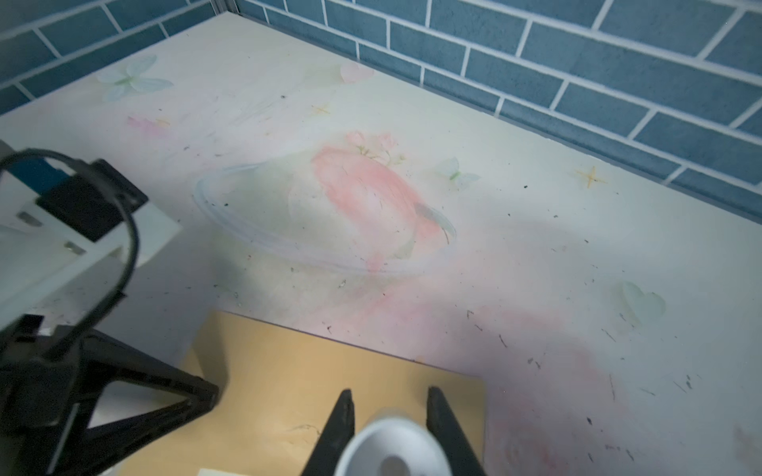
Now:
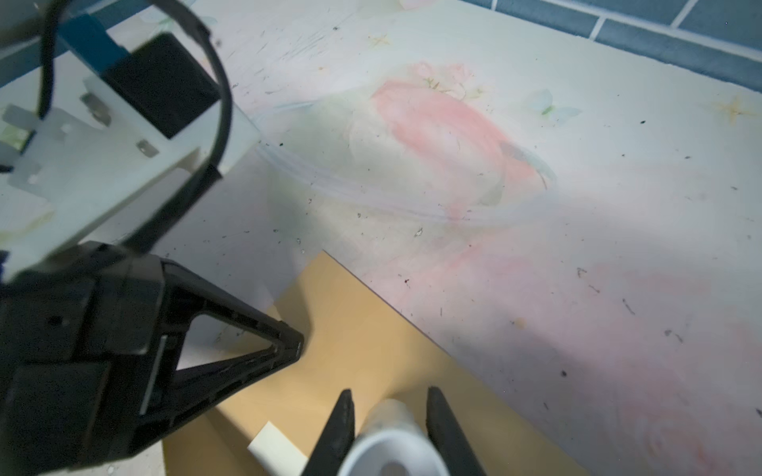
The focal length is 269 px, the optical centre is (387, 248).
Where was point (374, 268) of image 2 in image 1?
[302, 318]
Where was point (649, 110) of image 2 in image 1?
[530, 176]
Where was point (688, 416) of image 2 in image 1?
[540, 428]
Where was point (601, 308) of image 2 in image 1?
[482, 343]
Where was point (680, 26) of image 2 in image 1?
[555, 109]
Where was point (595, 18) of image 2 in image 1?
[497, 97]
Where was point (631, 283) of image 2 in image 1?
[506, 321]
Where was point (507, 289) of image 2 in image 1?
[410, 331]
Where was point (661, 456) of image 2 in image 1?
[518, 463]
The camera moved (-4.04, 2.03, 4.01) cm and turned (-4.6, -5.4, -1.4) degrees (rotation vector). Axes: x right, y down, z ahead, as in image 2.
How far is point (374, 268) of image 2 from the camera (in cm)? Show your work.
Match in image 1: (302, 318)
Lens distortion: small
Corrected for the turn = (302, 318) rotated by (4.6, 5.4, 1.4) degrees = (329, 292)
Shift in x = 329 − 374 = -45 px
Pixels from centre = 329 − 387 = -58 px
Depth = (focal length × move right − pixels from centre × move ahead) ÷ shift = (269 × (-4.04) − (-58) × 4.01) ÷ (-45) = (-1086.76 − (-232.58)) ÷ (-45) = -854.18 ÷ (-45) = 19.0 cm
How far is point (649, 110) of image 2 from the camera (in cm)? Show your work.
Match in image 1: (530, 176)
Lens distortion: small
Corrected for the turn = (530, 176) rotated by (4.6, 5.4, 1.4) degrees = (571, 151)
Shift in x = 571 − 649 = -78 px
Pixels from centre = 571 − 387 = 184 px
Depth = (focal length × move right − pixels from centre × move ahead) ÷ shift = (269 × (-4.04) − 184 × 4.01) ÷ (-78) = (-1086.76 − 737.84) ÷ (-78) = -1824.6 ÷ (-78) = 23.4 cm
